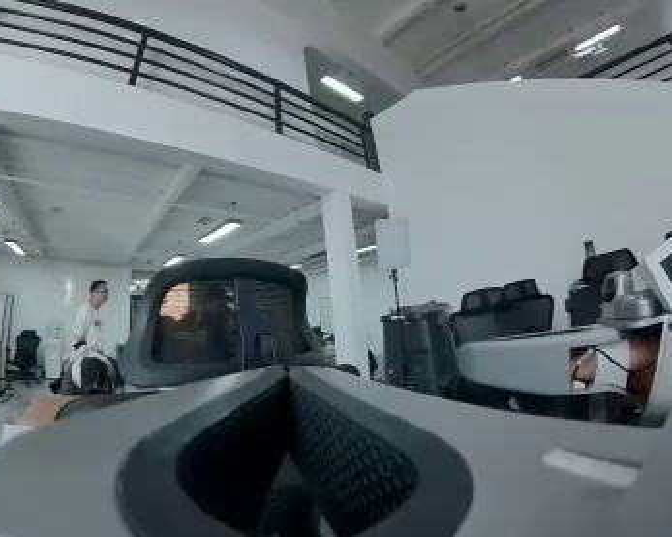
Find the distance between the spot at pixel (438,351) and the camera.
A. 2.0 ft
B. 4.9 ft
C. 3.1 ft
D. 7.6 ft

D

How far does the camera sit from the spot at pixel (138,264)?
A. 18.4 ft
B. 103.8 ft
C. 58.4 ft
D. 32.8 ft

A

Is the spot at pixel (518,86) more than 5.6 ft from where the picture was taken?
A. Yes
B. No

A

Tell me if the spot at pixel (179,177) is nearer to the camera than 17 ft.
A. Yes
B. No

A

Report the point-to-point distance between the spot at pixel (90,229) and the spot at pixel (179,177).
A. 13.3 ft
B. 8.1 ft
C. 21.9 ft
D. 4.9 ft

B

